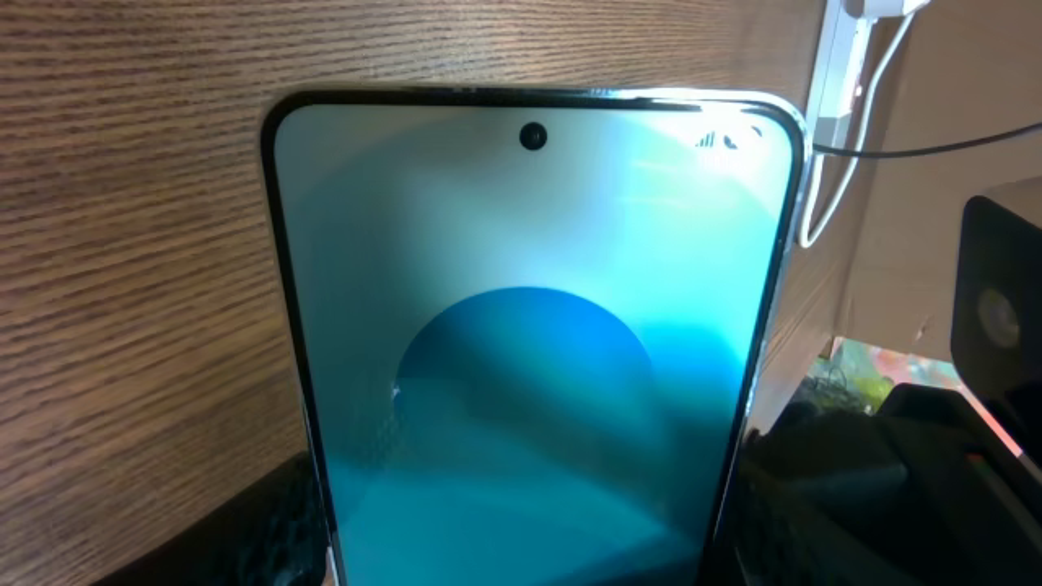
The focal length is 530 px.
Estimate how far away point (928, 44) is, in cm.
66.1
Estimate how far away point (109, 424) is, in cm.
11.0
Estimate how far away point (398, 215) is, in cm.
6.8
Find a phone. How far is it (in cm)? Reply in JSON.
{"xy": [533, 235], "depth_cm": 6.9}
